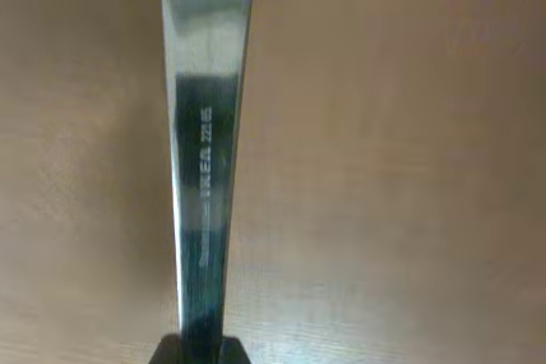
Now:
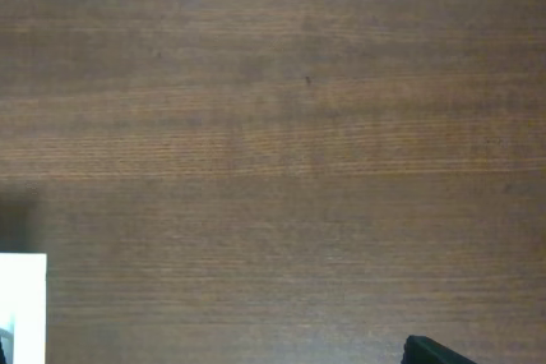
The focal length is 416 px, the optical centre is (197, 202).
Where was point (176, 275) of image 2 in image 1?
out of view
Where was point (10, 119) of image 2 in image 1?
out of view
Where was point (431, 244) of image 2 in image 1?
[370, 73]
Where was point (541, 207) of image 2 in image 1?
out of view
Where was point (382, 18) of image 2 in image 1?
out of view
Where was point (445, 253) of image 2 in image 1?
[389, 90]
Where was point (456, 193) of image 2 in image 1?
out of view
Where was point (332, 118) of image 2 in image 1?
out of view
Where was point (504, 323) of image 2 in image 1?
[448, 211]
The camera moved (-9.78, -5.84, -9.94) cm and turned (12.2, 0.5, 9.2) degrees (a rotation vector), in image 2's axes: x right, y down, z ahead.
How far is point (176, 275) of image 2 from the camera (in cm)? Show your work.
Same point in image 1: out of view, so can't triangulate
Estimated depth ≈ 29.3 cm
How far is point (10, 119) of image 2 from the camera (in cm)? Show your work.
Same point in image 1: out of view, so can't triangulate
Estimated depth ≈ 30.9 cm
